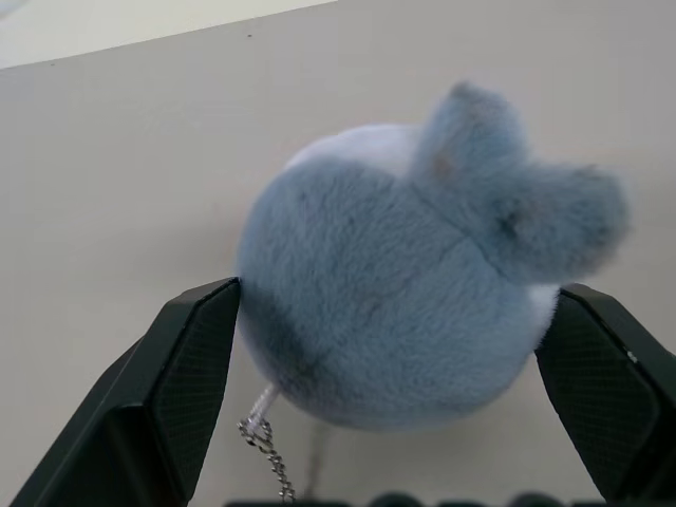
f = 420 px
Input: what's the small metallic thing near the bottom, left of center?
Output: It's a silver ball chain attached to the plush by a light-colored loop.
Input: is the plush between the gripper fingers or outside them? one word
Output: Between
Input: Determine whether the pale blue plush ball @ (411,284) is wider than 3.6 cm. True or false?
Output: True.
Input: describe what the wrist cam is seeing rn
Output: A fuzzy blue and white plush toy sits between two black gripper fingers, with a thin metal ball chain hanging off it. The background is a plain light grey surface, with a paler strip at the top left.
